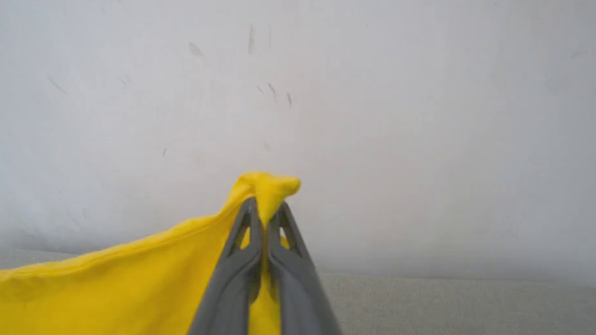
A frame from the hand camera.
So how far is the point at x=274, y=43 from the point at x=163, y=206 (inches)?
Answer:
12 inches
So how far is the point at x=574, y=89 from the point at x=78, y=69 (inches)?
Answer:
21 inches
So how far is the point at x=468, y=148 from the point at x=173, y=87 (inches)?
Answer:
13 inches
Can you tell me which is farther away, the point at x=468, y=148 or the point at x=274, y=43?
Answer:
the point at x=468, y=148
